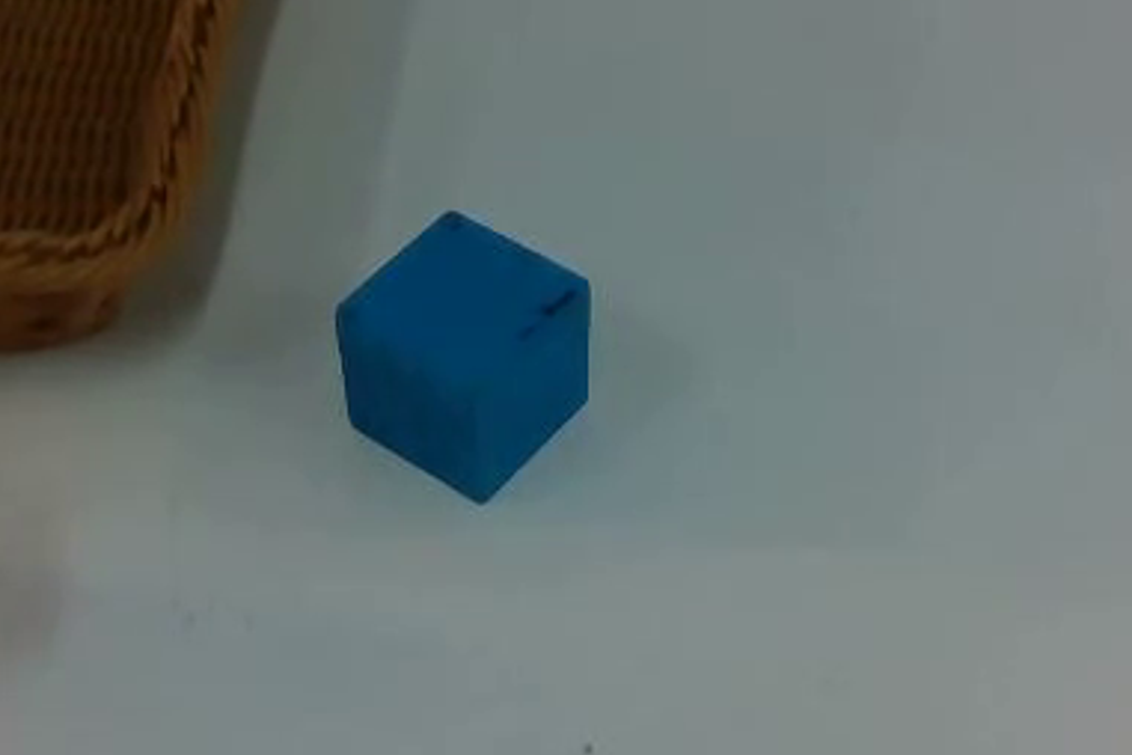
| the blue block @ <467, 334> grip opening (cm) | 7.0 |
